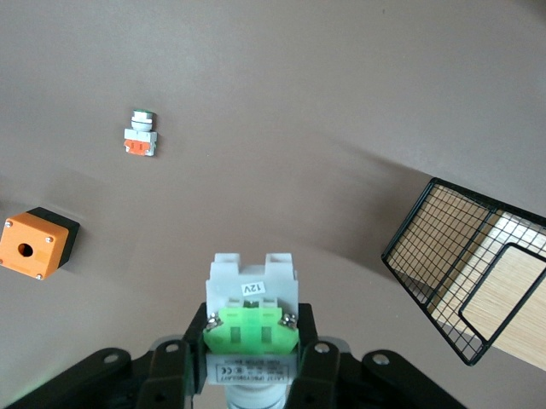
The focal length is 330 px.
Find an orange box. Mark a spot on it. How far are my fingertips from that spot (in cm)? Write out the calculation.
Where the fingertips would meet: pixel (254, 333), depth ~ 16.4 cm
Orange box: pixel (33, 243), depth ~ 47.2 cm
Forward = object depth - fingertip depth = 47.2 - 16.4 = 30.8 cm
Right of the fingertips ~ -33.8 cm
Down from the fingertips ~ -1.2 cm
Straight-line distance = sqrt(forward**2 + right**2 + down**2) = sqrt(30.8**2 + (-33.8)**2 + (-1.2)**2) = 45.7 cm
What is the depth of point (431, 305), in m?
0.409
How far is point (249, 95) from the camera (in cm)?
48.2
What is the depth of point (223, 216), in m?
0.531
